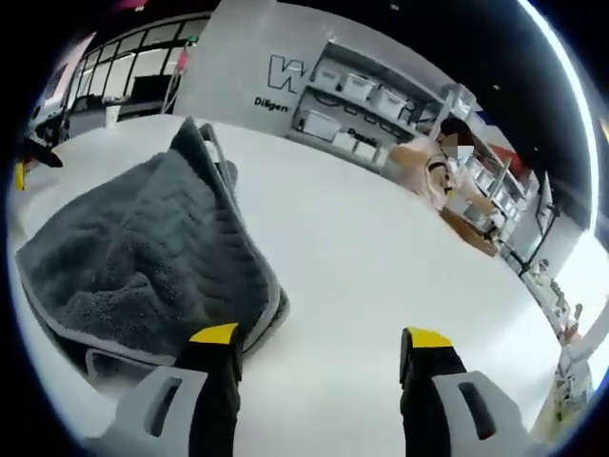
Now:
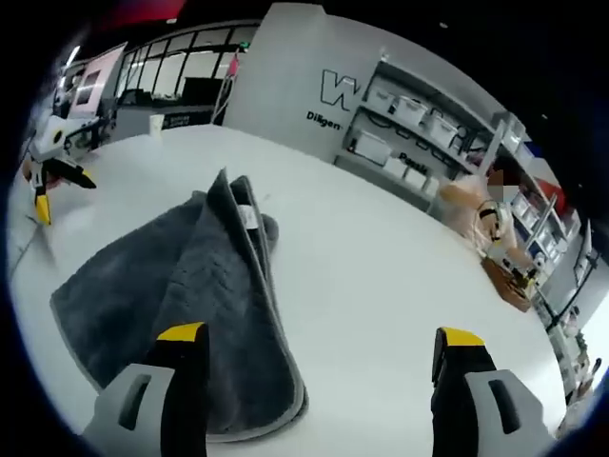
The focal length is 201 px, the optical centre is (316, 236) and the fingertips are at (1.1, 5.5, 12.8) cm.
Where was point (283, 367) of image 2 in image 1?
[253, 270]
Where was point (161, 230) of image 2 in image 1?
[124, 181]
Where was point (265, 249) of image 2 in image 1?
[228, 180]
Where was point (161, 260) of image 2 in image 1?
[124, 200]
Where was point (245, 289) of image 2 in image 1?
[210, 206]
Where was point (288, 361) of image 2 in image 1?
[259, 262]
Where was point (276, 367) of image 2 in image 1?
[245, 271]
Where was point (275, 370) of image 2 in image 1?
[244, 275]
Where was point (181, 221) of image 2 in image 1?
[143, 172]
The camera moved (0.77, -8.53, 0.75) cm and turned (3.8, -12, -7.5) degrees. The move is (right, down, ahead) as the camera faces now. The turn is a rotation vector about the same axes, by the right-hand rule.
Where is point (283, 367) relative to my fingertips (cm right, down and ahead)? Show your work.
In image 1: (253, 270)
Lens distortion: too large to triangulate
Depth by eye ≈ 15.2 cm
Right of the camera ≈ -3.0 cm
Down from the camera ≈ 11.8 cm
Offset = (right, down, depth) - fingertips = (-3.0, 11.8, 15.2) - (1.1, 5.5, 12.8) = (-4.1, 6.3, 2.4) cm
Between the fingers? no
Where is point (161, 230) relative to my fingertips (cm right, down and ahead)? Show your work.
In image 1: (124, 181)
Lens distortion: too large to triangulate
Depth by eye ≈ 22.0 cm
Right of the camera ≈ -21.7 cm
Down from the camera ≈ -0.8 cm
Offset = (right, down, depth) - fingertips = (-21.7, -0.8, 22.0) - (1.1, 5.5, 12.8) = (-22.8, -6.3, 9.2) cm
Between the fingers? no
